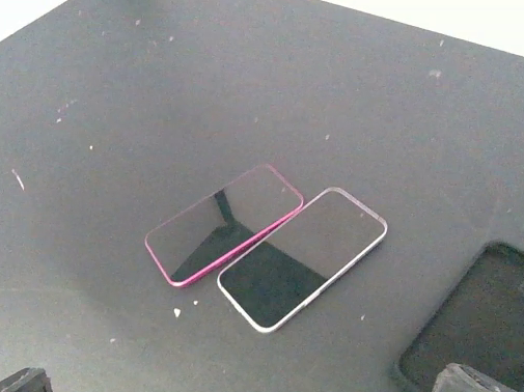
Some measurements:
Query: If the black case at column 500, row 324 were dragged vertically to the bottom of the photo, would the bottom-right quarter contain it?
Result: Yes
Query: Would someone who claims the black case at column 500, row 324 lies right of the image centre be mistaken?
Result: No
